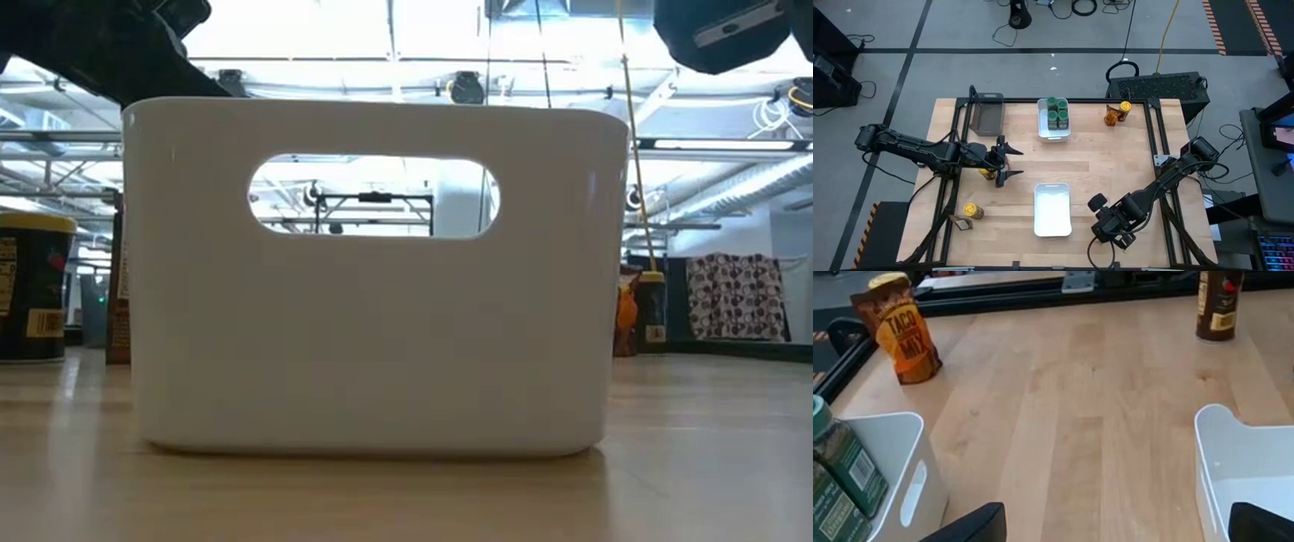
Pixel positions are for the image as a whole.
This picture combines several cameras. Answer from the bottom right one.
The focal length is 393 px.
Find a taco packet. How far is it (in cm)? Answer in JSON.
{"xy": [899, 344], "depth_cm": 47.1}
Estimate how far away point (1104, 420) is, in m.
0.412
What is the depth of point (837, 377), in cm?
52.1
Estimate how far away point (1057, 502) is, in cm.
34.1
